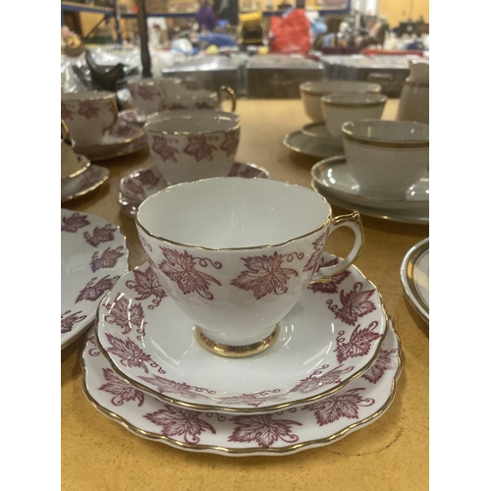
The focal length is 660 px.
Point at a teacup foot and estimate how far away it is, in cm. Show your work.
Pixel: (237, 349)
Edge pixels: (201, 345), (272, 344)
Size in pixels = sqrt((272 - 201)^2 + (345 - 344)^2) = 71 px
Real size: about 3.9 cm
Depth = focal length * real size / size in pixels = 660 * 3.9 / 71 = 36.3 cm
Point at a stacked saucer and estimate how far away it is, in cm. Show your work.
Pixel: (244, 391)
Edge pixels: (84, 373), (400, 367)
Size in pixels = sqrt((400 - 84)^2 + (373 - 367)^2) = 316 px
Real size: about 16.4 cm
Depth = focal length * real size / size in pixels = 660 * 16.4 / 316 = 34.3 cm
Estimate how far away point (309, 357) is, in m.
0.360
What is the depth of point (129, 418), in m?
0.318
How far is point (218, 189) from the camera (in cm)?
43.3
